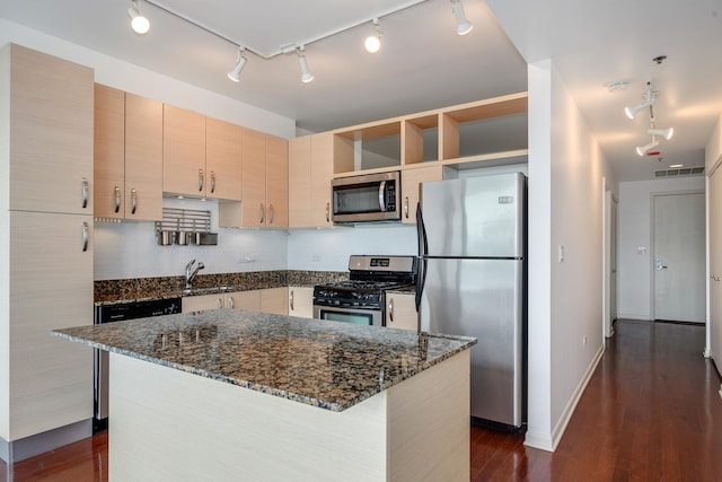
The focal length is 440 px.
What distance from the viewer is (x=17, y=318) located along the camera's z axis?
8.15ft

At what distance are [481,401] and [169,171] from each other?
287 cm

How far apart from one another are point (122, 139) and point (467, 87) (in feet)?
9.17

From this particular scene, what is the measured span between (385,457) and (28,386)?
2.45 m

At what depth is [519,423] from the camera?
9.39 feet

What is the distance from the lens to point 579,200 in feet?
12.3

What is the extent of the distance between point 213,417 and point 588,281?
383 cm

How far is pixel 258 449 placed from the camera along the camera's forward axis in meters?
1.35

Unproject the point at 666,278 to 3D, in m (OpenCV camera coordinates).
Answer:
(5.09, 0.62, 7.29)

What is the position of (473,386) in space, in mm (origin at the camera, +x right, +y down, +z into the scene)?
(764, 991, 2975)

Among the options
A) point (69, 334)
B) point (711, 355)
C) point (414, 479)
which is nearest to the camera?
point (414, 479)

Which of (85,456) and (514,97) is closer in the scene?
(85,456)

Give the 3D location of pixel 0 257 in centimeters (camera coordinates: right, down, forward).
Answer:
(-206, 10, 250)

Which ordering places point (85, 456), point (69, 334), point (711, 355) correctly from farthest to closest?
1. point (711, 355)
2. point (85, 456)
3. point (69, 334)

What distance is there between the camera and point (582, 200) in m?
3.91

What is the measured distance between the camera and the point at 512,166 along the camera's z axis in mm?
3996

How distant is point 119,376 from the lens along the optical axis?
6.08 feet

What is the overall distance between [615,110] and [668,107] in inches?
16.4

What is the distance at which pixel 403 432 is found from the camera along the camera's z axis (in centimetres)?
124

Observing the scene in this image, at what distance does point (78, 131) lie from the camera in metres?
2.76

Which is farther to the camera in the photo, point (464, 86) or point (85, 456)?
point (464, 86)

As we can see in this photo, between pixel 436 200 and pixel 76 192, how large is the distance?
2.37m

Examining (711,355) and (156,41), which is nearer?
(156,41)
